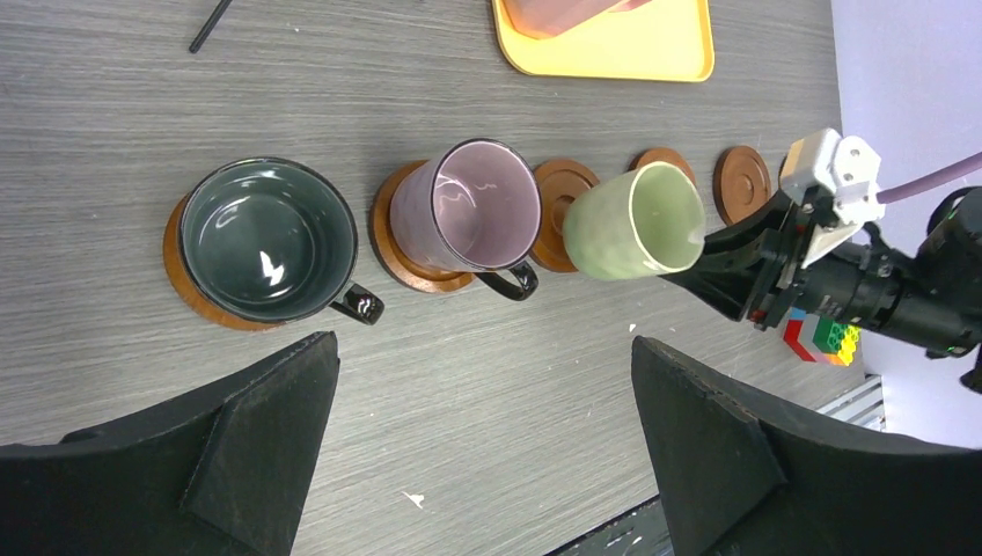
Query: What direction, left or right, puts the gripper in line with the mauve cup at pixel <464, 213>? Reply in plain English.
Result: To center on the mauve cup at pixel <464, 213>, the arm must translate left.
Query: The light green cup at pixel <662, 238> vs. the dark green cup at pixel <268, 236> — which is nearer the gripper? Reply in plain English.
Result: The hand is nearer to either the light green cup at pixel <662, 238> or the dark green cup at pixel <268, 236>, and that one is the dark green cup.
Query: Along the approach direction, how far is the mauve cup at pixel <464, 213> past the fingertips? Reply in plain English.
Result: Looking down the gripper's axis, the fingertips are behind the mauve cup at pixel <464, 213> by 23.0cm.
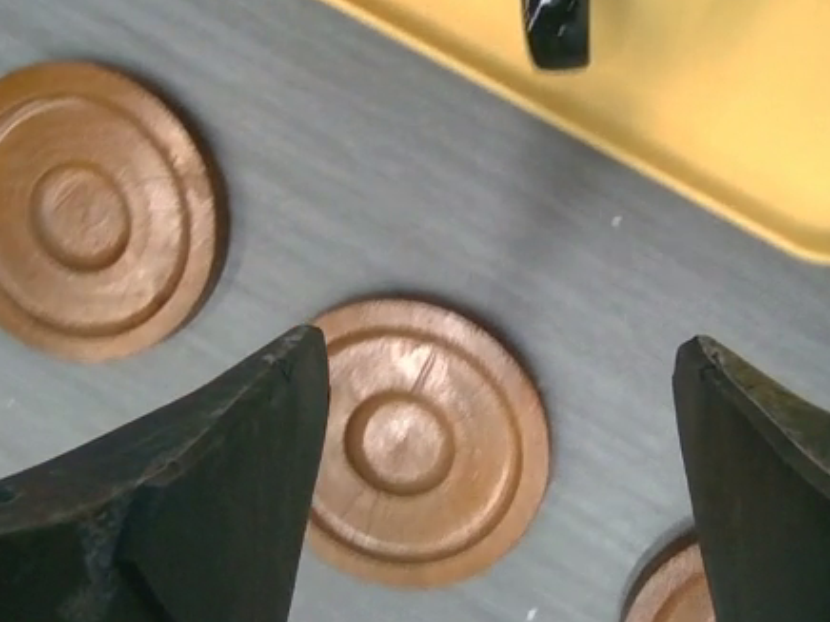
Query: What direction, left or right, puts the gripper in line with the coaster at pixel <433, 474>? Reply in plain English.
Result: To center on the coaster at pixel <433, 474>, the arm must translate left.
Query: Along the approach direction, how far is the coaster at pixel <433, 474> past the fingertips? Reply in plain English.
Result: Looking down the gripper's axis, the fingertips are behind the coaster at pixel <433, 474> by 4.7cm.
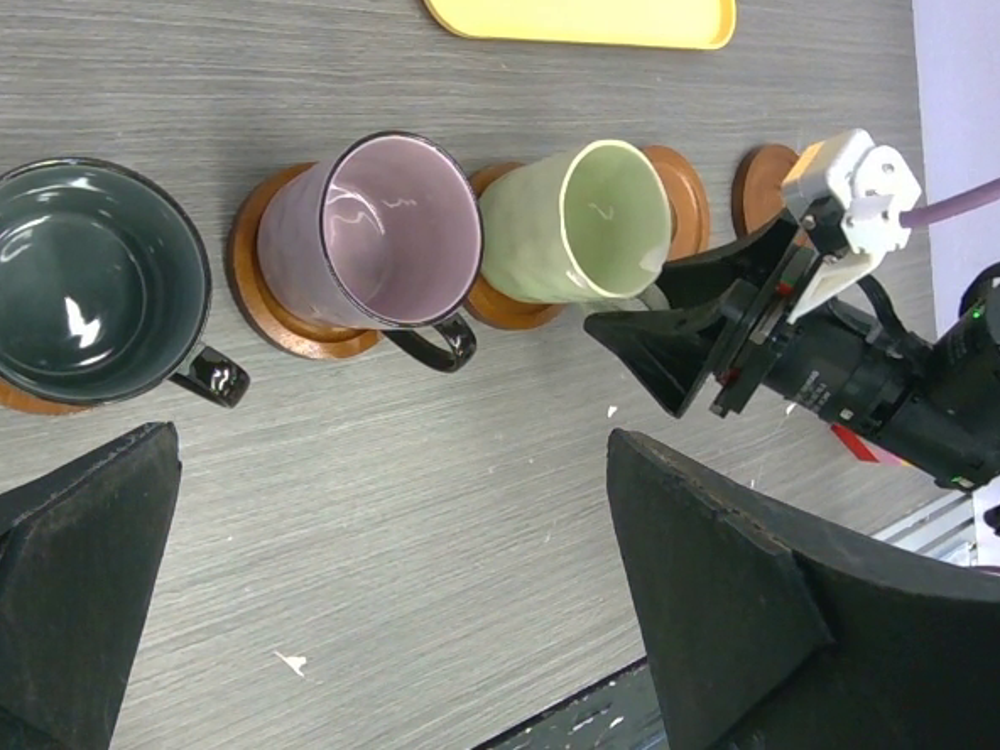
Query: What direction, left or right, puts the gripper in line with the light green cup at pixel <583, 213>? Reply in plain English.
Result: To center on the light green cup at pixel <583, 213>, the arm must translate right.
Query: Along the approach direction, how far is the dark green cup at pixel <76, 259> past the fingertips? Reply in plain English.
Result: Looking down the gripper's axis, the fingertips are behind the dark green cup at pixel <76, 259> by 16.3cm.
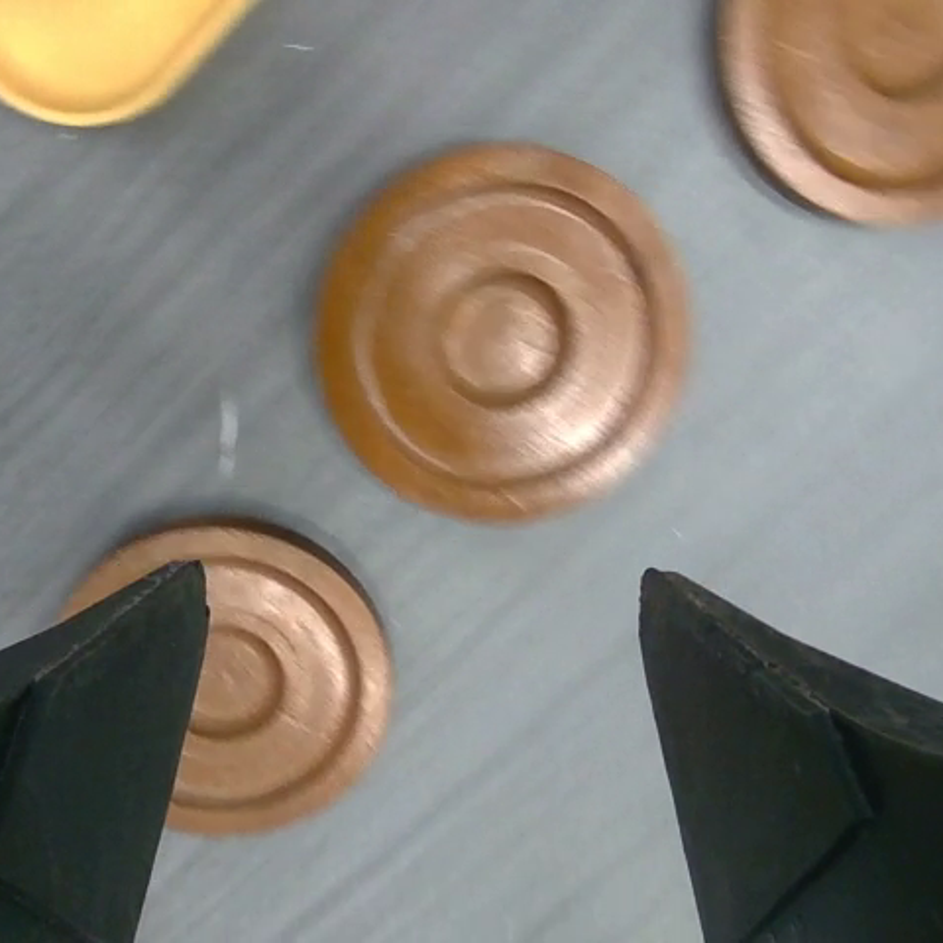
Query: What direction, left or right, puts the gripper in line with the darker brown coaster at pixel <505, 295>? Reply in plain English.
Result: To center on the darker brown coaster at pixel <505, 295>, the arm must translate right.
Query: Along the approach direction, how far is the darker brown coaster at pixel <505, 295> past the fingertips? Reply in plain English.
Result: Looking down the gripper's axis, the fingertips are behind the darker brown coaster at pixel <505, 295> by 11.6cm.
